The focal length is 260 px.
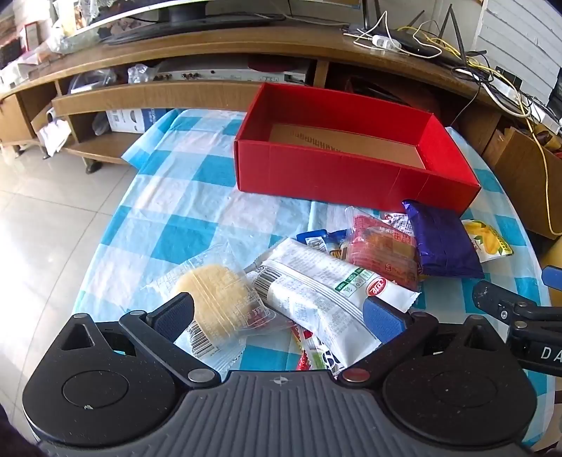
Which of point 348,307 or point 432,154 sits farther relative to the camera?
point 432,154

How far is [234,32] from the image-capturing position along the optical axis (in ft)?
1.271

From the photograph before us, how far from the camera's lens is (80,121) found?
558mm

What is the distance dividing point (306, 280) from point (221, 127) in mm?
299

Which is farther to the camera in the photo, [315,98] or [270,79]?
[270,79]

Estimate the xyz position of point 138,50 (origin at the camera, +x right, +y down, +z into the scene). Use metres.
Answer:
(-0.262, -0.343, 0.339)

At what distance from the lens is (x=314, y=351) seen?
175mm

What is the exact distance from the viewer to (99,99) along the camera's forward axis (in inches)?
16.90

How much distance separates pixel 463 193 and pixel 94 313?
404 millimetres

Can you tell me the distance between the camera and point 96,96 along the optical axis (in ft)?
1.387

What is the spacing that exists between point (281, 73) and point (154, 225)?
337 mm

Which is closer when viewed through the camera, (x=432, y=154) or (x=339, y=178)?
(x=339, y=178)

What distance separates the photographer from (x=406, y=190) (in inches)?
10.12

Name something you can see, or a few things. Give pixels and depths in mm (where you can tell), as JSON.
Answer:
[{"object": "purple packet", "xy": [442, 242], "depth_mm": 213}, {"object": "red packet", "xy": [383, 246], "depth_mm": 211}, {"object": "clear-wrapped round cake", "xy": [214, 299]}, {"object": "empty red box", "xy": [336, 172], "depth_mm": 254}, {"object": "long white packet", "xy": [316, 294], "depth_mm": 171}, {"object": "blue-and-white cloth", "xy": [183, 197], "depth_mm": 279}]

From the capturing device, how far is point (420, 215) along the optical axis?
0.774 feet

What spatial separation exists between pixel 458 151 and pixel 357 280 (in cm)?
25.4

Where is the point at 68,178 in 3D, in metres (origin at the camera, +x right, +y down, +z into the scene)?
(-0.739, -0.203, 0.678)

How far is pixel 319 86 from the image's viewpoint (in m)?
0.407
